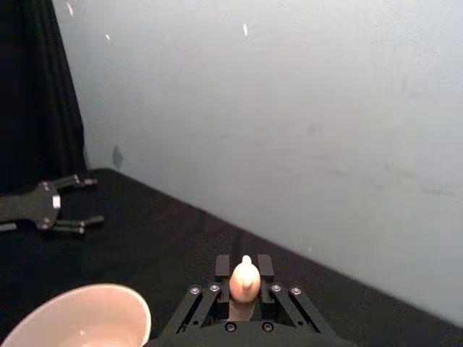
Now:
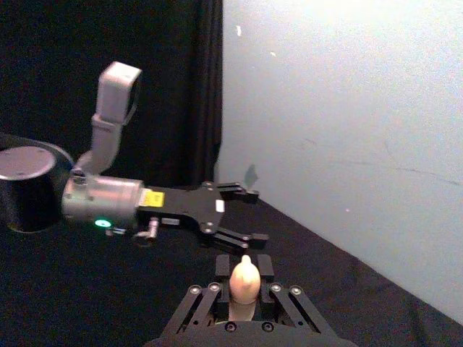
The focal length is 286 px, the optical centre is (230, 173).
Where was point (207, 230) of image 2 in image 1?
[44, 226]
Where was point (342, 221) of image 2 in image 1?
[192, 183]
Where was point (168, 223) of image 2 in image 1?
[5, 228]
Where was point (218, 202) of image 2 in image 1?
[54, 198]
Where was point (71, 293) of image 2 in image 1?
out of view
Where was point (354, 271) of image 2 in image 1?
[201, 222]
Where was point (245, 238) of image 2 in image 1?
[82, 224]
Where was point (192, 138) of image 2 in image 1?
[48, 127]
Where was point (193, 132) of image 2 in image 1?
[48, 121]
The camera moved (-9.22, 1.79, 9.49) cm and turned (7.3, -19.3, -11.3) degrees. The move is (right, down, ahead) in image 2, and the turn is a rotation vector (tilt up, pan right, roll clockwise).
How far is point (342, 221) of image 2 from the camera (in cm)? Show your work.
Match in image 1: (192, 183)
Lens distortion: small
Without the rotation = (192, 183) rotated by (-7.3, 19.3, 11.3) degrees = (284, 222)
Parallax in x = 284 − 342 = -58 px
Pixels from centre = 284 − 230 = 54 px
Depth = (focal length × move right − pixels from centre × move ahead) ÷ parallax = (286 × (-9.22) − 54 × 9.49) ÷ (-58) = (-2636.92 − 512.46) ÷ (-58) = -3149.38 ÷ (-58) = 54.3 cm
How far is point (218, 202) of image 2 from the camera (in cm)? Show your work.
Match in image 1: (54, 198)
Lens distortion: small
Without the rotation = (54, 198) rotated by (-7.3, 19.3, 11.3) degrees = (161, 207)
Parallax in x = 161 − 218 = -57 px
Pixels from centre = 161 − 230 = -69 px
Depth = (focal length × move right − pixels from centre × move ahead) ÷ parallax = (286 × (-9.22) − (-69) × 9.49) ÷ (-57) = (-2636.92 − (-654.81)) ÷ (-57) = -1982.11 ÷ (-57) = 34.8 cm
